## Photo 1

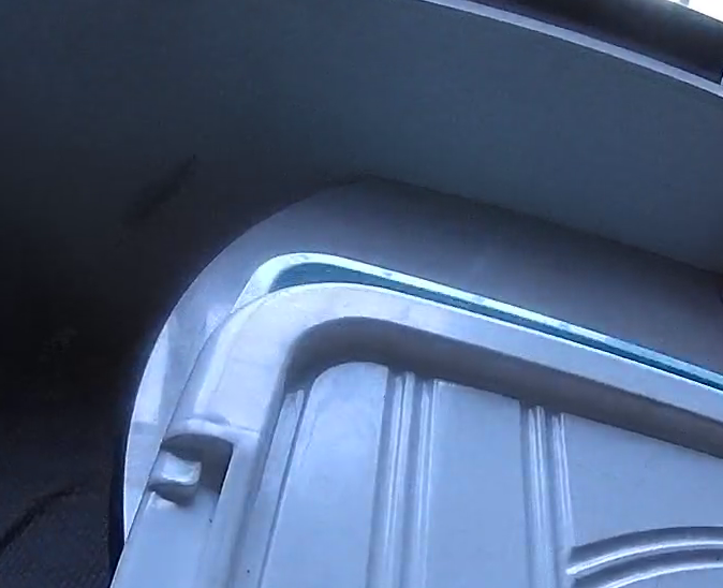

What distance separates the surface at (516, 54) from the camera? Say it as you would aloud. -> Nine hundred twenty-one millimetres.
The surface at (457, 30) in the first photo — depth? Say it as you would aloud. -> Nine hundred fifteen millimetres.
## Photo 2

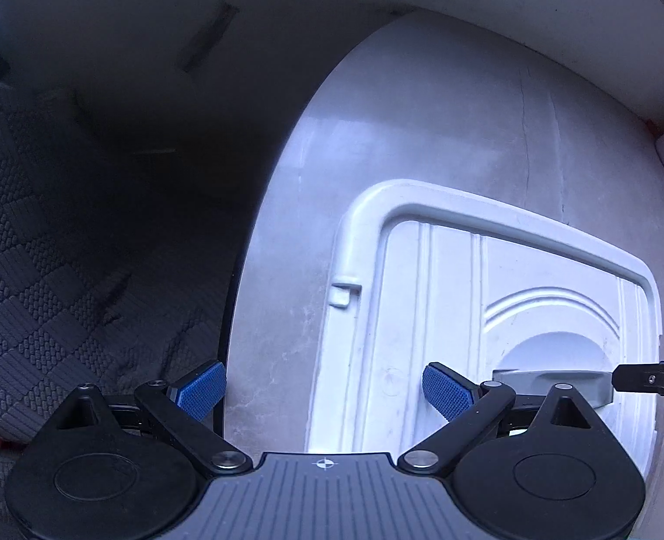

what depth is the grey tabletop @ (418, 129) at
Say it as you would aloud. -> Two hundred two millimetres.
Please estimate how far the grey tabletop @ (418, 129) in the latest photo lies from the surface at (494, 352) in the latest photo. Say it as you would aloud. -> One hundred forty-nine millimetres.
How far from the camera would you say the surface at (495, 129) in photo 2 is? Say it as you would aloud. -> Two hundred eighteen millimetres.
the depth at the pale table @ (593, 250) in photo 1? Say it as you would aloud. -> Nine hundred eighty-six millimetres.
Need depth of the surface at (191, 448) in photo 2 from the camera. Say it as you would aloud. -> Sixty-two millimetres.
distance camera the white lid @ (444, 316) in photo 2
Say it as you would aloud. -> One hundred sixty-four millimetres.
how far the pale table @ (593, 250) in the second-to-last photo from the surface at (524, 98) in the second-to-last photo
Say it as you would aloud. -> Two hundred seven millimetres.
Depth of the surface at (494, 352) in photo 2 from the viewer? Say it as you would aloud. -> One hundred sixty-four millimetres.
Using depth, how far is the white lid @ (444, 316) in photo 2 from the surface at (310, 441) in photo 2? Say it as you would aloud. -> Ninety-one millimetres.
